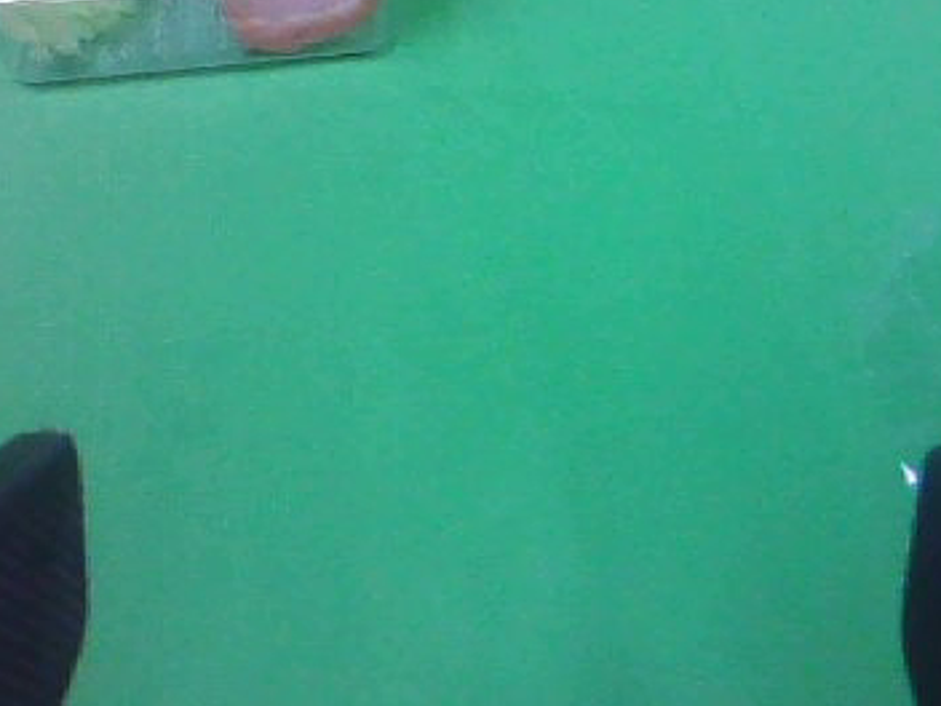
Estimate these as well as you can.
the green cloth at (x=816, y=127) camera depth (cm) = 42
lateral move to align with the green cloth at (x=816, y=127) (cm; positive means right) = 10
